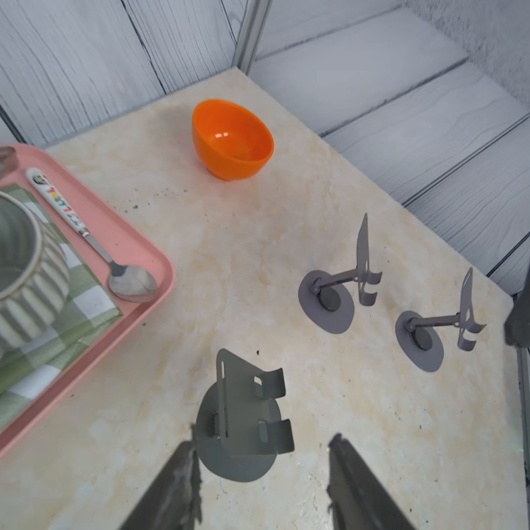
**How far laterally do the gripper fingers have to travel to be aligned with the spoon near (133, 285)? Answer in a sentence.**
The left-right offset of the spoon near (133, 285) with respect to the end effector is 11.5cm to the left.

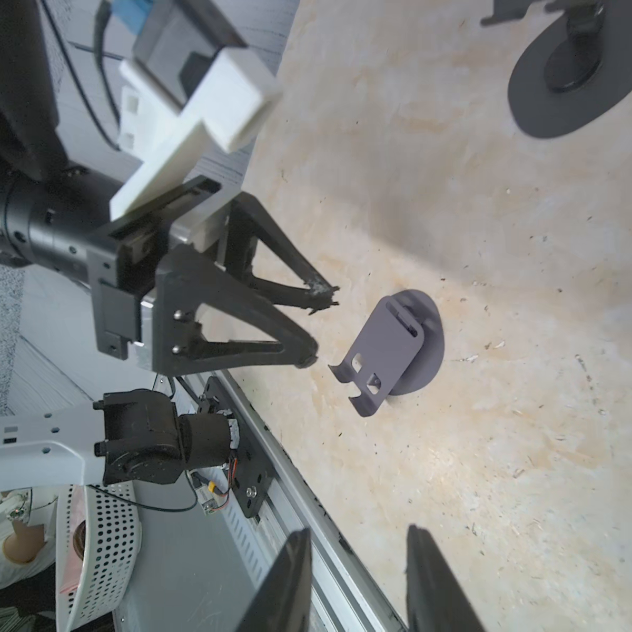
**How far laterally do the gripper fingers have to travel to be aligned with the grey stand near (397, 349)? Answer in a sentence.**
The left-right offset of the grey stand near (397, 349) with respect to the end effector is 2.7cm to the right.

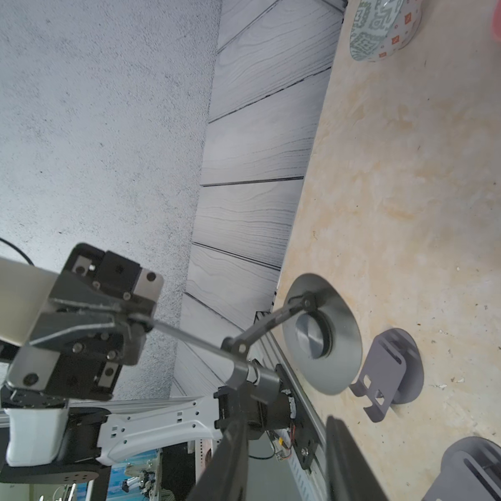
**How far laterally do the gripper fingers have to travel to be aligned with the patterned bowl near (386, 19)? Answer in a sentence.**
The left-right offset of the patterned bowl near (386, 19) with respect to the end effector is 12.2cm to the right.

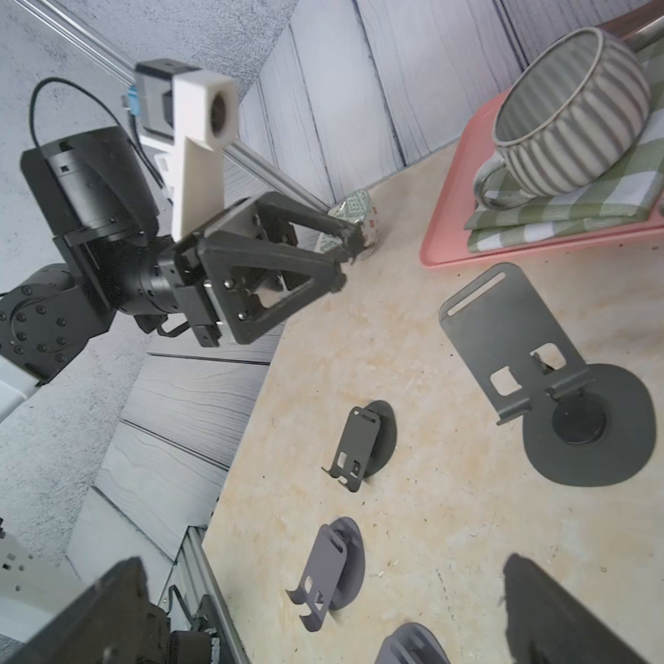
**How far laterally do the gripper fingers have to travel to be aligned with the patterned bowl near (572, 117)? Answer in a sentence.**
The left-right offset of the patterned bowl near (572, 117) with respect to the end effector is 16.8cm to the right.

